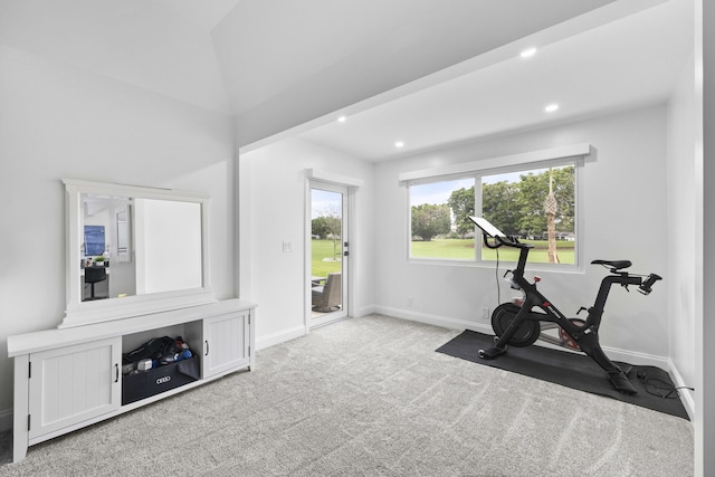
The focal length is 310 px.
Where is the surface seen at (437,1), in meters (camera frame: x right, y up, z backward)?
(0.40, 1.19, -1.54)

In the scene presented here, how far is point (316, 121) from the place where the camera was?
2.31 meters

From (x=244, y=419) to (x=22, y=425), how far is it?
1155 mm

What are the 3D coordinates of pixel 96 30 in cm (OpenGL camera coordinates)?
(-181, 144, -212)

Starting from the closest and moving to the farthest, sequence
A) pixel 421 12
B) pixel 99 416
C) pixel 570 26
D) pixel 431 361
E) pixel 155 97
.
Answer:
1. pixel 570 26
2. pixel 421 12
3. pixel 99 416
4. pixel 155 97
5. pixel 431 361

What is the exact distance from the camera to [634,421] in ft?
6.66

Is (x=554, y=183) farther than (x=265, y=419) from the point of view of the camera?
Yes

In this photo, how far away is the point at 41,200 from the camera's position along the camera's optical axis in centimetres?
206

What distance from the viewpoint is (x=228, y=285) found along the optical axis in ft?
10.1

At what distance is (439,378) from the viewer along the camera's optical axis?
2.66 meters

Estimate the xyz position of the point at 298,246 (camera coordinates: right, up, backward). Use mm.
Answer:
(-725, -97, -3785)

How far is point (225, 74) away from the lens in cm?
274

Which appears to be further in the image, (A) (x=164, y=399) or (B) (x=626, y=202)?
(B) (x=626, y=202)

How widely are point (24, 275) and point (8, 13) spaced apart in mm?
1628

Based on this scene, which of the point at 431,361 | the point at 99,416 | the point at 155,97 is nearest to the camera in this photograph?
the point at 99,416

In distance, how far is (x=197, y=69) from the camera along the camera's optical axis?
2.61 metres

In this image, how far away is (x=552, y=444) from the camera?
1.83 metres

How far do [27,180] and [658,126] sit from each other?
5032 mm

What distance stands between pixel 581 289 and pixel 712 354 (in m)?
2.40

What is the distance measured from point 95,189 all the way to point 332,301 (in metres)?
2.96

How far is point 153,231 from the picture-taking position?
2555 millimetres

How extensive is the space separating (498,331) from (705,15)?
2.82 meters

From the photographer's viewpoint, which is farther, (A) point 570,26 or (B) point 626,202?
(B) point 626,202
